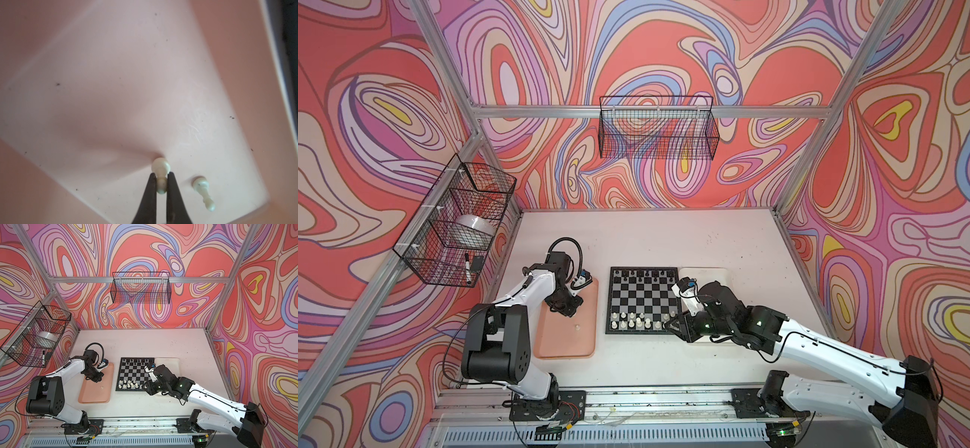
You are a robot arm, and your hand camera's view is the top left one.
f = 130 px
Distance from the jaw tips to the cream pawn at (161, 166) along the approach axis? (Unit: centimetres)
1.3 centimetres
